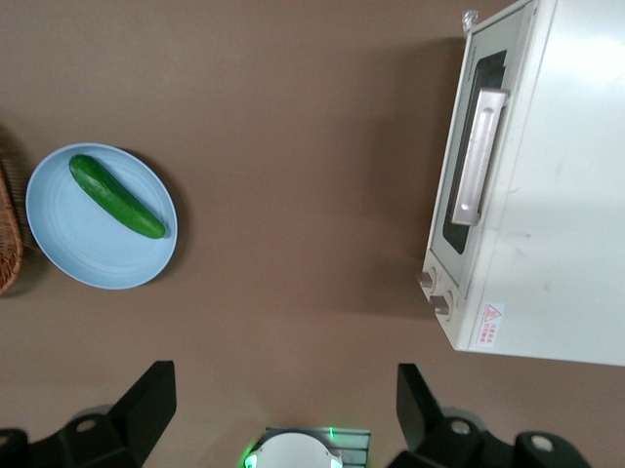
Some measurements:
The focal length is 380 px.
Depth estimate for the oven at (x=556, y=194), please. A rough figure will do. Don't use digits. thirty-six centimetres
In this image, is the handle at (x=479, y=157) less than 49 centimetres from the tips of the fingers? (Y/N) Y
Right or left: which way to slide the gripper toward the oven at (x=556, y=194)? right
